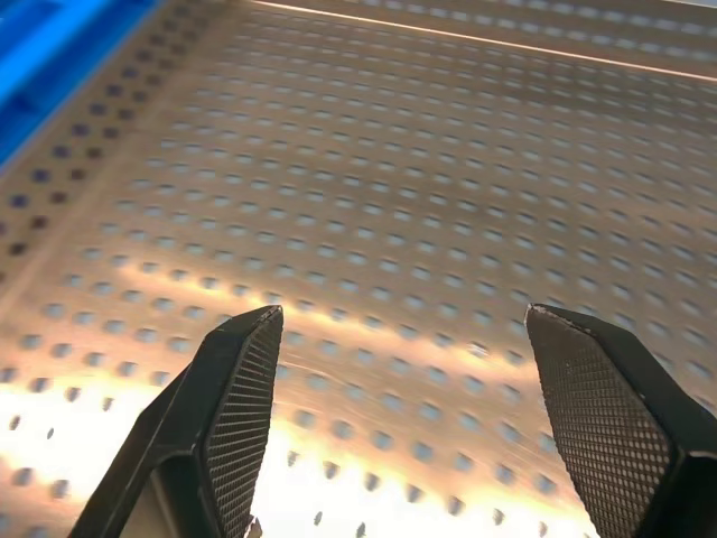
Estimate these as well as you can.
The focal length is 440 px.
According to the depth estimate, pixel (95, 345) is 20.4 centimeters from the camera.
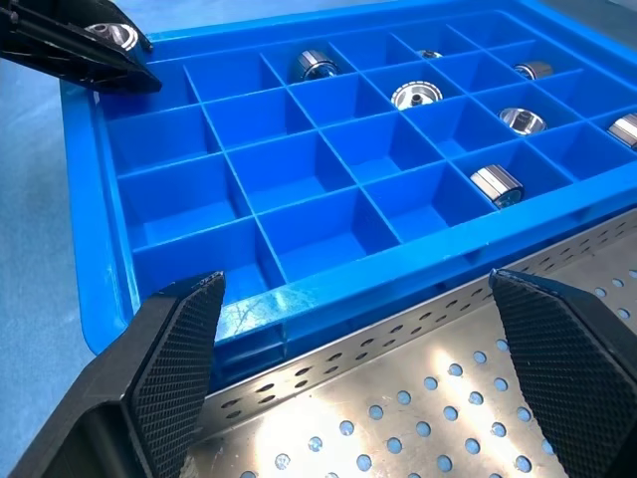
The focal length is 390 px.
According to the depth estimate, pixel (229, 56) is 27.3 centimeters from the camera.
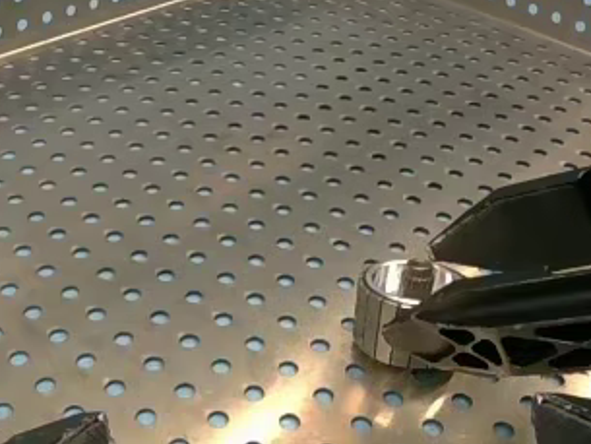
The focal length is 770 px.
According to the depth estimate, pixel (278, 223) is 32.0 centimeters from the camera.
